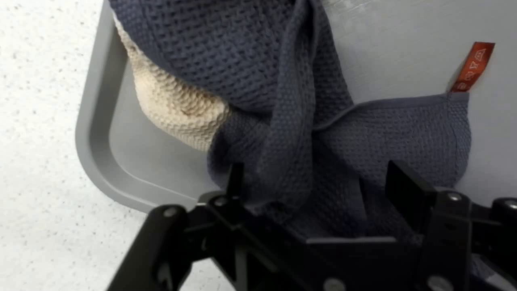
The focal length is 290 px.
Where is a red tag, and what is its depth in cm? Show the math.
Pixel: (480, 53)
Opposite edges: (465, 63), (482, 72)
Apparent size = √((482 - 465)² + (72 - 63)²) = 19 px
Actual size ≈ 1.4 cm
Distance from the camera = focal length × actual size / apparent size = 290 × 1.4 / 19 = 21.4 cm
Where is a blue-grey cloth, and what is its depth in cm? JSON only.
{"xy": [248, 49], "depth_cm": 14.4}
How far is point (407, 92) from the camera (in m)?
0.234
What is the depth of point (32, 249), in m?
0.288
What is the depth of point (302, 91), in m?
0.145
